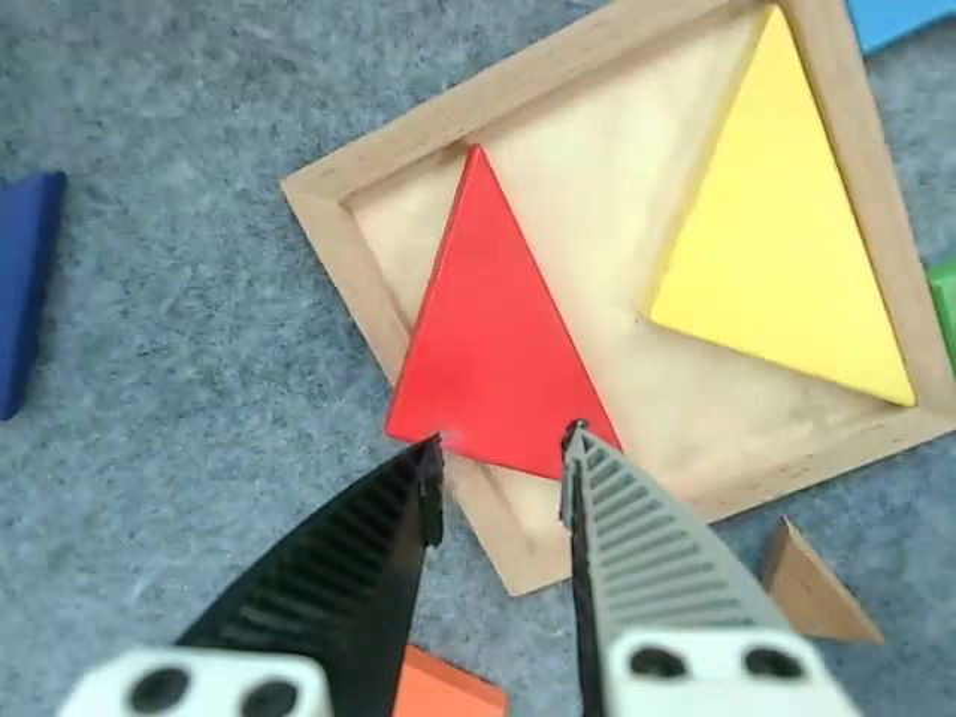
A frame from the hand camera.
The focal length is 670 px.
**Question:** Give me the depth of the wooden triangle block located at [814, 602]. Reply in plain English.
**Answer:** Maybe 17.8 cm.

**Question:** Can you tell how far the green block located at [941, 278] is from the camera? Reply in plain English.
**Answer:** Its depth is about 15.4 cm.

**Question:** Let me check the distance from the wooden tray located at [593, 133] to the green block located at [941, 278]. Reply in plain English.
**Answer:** About 8.6 cm, straight-line.

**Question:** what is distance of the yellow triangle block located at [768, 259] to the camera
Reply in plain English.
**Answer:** Around 15.3 cm.

